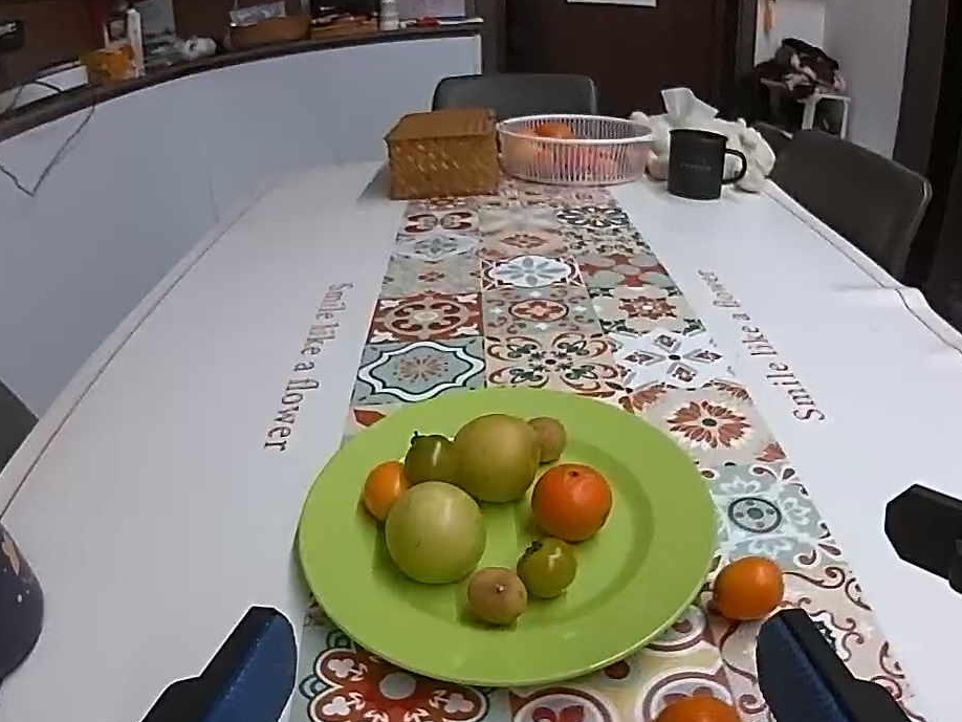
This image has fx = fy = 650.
### Would the green plate go between two walls 500 mm apart?
yes

### How far apart, point to point, are the wicker box at x=437, y=151 and the white basket at x=606, y=151? Reply in plain English.
My estimate is 251 mm.

